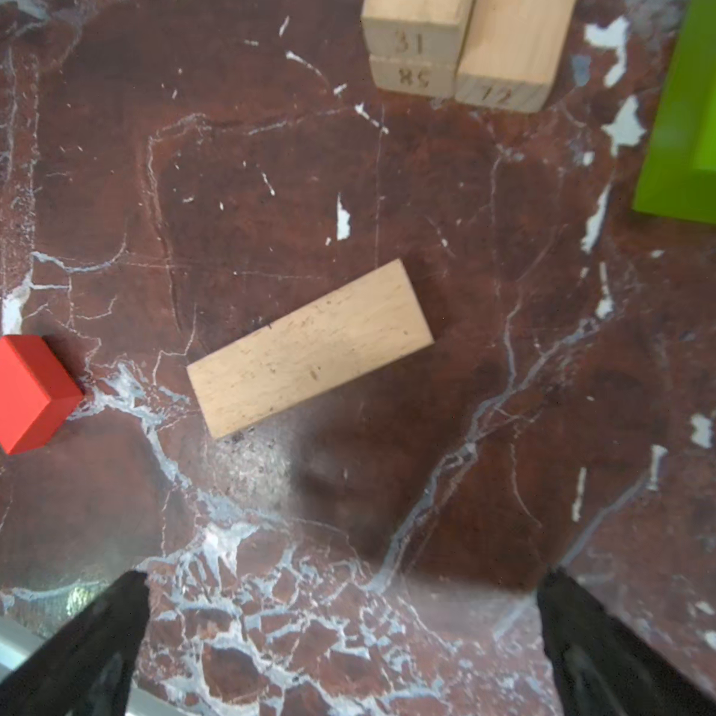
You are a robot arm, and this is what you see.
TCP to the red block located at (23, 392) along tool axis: 7 cm
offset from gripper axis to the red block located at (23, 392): 11 cm left / 1 cm up
